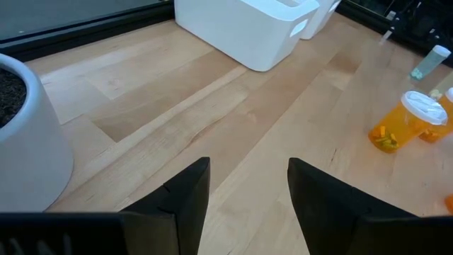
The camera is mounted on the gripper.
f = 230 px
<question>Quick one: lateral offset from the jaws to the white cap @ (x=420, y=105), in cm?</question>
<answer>right by 19.4 centimetres</answer>
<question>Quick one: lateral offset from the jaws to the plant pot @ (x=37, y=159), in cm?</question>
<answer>left by 11.9 centimetres</answer>
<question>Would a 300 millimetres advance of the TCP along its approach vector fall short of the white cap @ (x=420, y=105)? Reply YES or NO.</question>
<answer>NO</answer>
